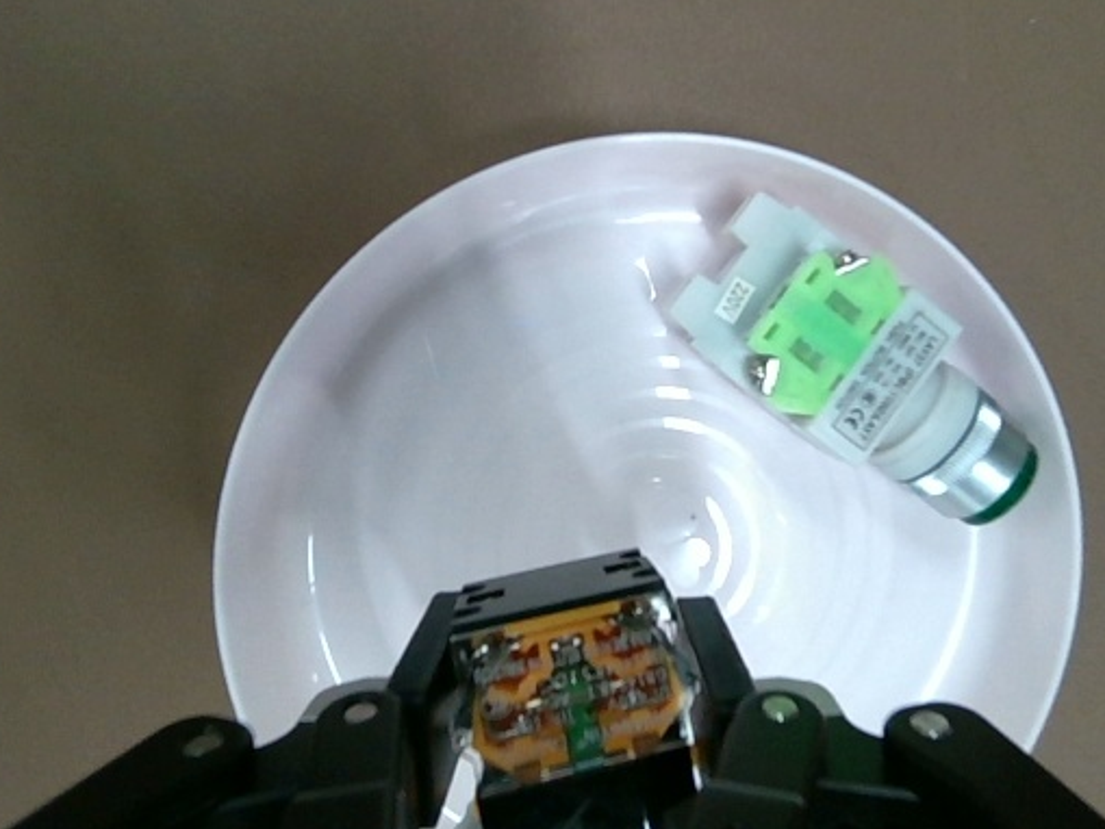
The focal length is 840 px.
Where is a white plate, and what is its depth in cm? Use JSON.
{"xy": [485, 404], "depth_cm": 18.5}
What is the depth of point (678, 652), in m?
0.12
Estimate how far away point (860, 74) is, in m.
0.19
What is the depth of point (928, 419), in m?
0.17
